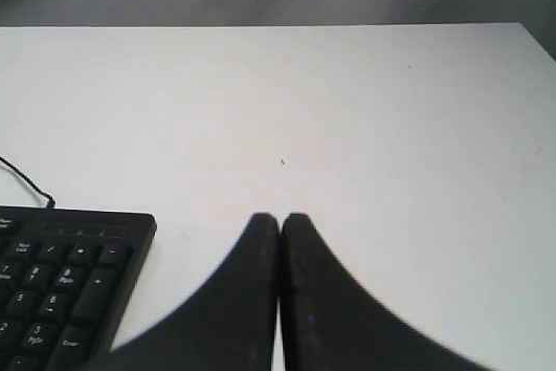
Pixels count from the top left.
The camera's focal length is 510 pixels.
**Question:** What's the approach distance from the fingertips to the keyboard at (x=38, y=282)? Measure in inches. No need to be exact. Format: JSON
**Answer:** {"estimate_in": 6}

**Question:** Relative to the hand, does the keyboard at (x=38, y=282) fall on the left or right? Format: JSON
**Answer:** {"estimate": "left"}

